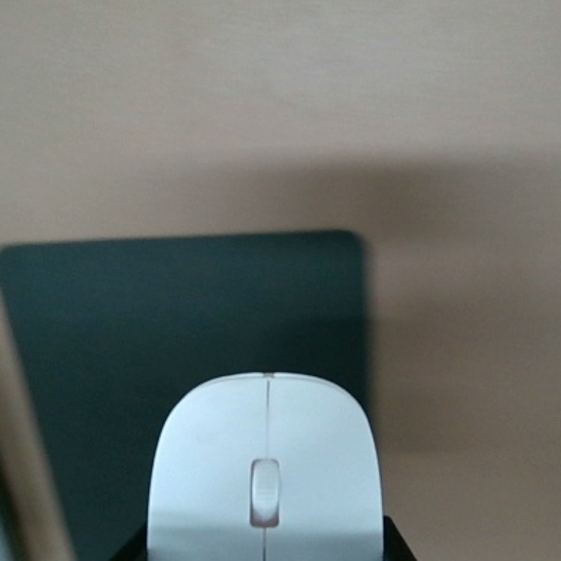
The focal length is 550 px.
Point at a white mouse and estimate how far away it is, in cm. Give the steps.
Pixel: (264, 519)
Edge pixels: (148, 518), (381, 518)
Apparent size = 381 − 148 = 233 px
Real size ≈ 6.0 cm
Depth = focal length × real size ÷ apparent size = 550 × 6.0 ÷ 233 = 14.2 cm
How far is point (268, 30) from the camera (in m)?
0.193
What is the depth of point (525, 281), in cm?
21.9
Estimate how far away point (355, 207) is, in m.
0.214
